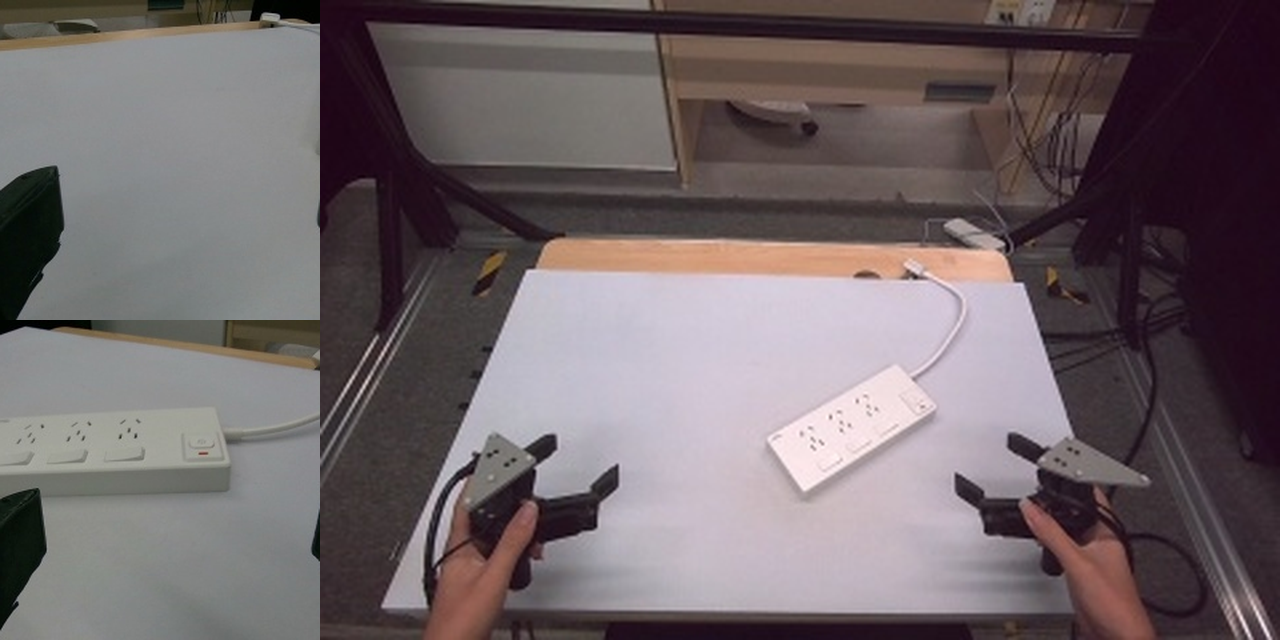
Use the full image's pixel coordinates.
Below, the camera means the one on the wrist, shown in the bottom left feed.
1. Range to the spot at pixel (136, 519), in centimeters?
I'd say 20.1 cm.
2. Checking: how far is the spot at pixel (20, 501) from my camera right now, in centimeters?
Depth: 8.1 cm.
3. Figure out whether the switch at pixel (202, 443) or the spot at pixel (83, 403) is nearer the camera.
That's the switch at pixel (202, 443).
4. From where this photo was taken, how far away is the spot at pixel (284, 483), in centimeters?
21.9 cm.
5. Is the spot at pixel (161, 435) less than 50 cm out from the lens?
Yes.
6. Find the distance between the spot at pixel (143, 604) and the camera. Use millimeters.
155 mm or so.
